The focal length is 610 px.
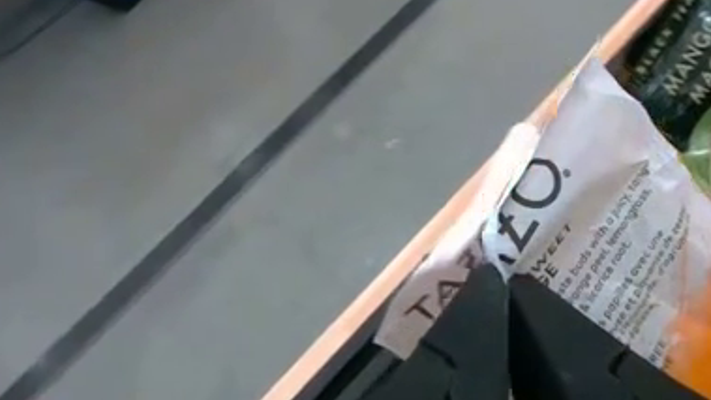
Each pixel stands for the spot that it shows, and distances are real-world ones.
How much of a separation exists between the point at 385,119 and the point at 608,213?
134.9cm

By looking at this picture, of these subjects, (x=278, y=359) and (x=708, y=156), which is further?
(x=278, y=359)

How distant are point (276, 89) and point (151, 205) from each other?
1.451ft

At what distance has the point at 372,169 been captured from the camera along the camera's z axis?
4.531 feet

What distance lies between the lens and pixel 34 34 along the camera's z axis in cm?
245.3

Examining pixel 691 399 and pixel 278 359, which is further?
pixel 278 359

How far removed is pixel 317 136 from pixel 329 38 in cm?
33.9

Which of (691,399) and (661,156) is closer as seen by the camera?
(691,399)

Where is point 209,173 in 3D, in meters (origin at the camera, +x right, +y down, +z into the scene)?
(-0.364, -0.068, 1.640)

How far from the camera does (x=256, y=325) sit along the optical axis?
51.84 inches

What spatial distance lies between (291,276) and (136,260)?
1.555 ft

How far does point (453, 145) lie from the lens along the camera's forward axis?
1303 millimetres

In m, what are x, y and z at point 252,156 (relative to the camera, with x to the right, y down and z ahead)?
(-0.251, -0.110, 1.596)

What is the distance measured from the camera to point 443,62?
144.7 cm

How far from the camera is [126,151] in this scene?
184.2 centimetres

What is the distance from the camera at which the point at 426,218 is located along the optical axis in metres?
1.241

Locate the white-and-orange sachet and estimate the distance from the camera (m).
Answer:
(614, 254), 0.111 m

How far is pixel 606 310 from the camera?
111mm
